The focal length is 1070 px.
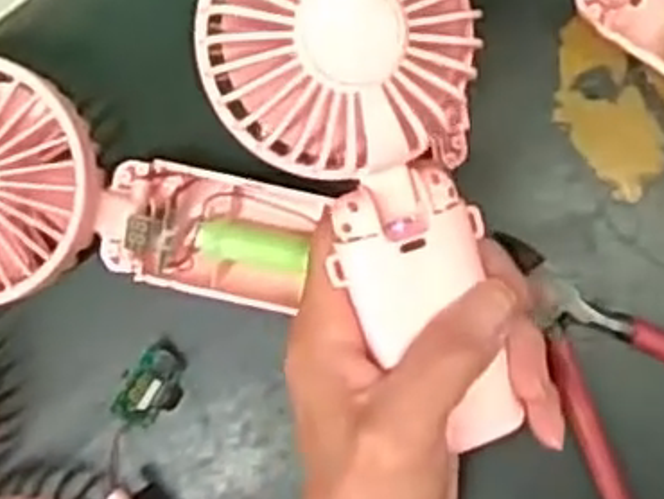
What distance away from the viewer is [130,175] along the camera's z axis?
0.392 m

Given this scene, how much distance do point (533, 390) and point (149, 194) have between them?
15.6cm

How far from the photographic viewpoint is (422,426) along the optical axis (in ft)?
1.078

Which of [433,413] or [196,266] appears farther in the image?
[196,266]

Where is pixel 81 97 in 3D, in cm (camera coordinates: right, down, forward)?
(-9.4, -5.7, 40.8)

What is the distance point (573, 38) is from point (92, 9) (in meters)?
0.181

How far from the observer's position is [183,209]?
0.402 meters

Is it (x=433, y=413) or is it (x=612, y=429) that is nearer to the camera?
(x=433, y=413)

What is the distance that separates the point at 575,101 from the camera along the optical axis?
1.312ft

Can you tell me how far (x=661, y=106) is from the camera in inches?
15.67

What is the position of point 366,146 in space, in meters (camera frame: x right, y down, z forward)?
(0.011, -0.032, 0.332)

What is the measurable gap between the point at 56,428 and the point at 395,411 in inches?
6.29

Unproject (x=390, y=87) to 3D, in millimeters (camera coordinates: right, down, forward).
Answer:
(18, -49, 327)

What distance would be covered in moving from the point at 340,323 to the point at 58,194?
116 mm

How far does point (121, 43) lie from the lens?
0.410 m

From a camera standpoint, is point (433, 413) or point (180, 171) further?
point (180, 171)

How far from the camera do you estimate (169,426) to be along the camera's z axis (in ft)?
1.369

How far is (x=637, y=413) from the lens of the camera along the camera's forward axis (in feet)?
1.303

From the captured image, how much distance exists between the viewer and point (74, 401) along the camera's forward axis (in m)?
0.424

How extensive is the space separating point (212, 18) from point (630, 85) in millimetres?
159

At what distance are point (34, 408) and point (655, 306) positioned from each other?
24.3cm
